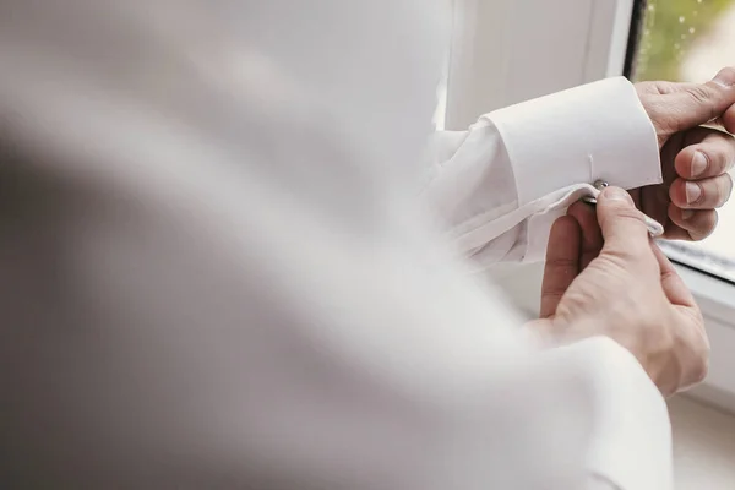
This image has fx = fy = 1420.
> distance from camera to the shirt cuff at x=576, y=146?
Approximately 0.742 metres.
